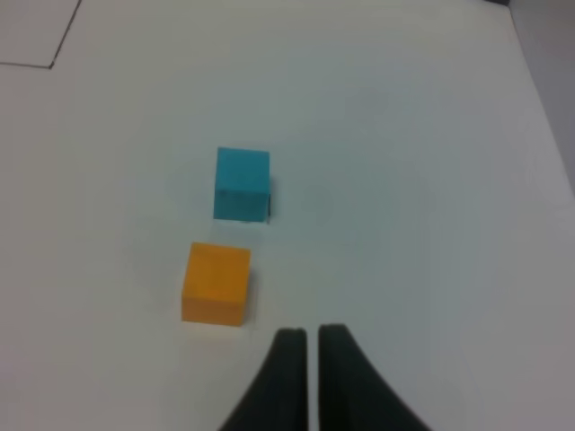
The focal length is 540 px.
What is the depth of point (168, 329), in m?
0.366
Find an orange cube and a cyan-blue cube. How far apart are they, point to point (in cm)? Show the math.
Orange cube: pixel (216, 284), depth ≈ 34.9 cm
Cyan-blue cube: pixel (242, 182), depth ≈ 39.6 cm
Gap in the image plane ≈ 7.0 cm
Depth gap = 39.6 − 34.9 = 4.7 cm
Distance = √(gap in the image plane² + depth gap²) = √(7.0² + 4.7²) = 8.4 cm
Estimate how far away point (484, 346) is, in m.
0.388
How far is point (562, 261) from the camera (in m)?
0.440
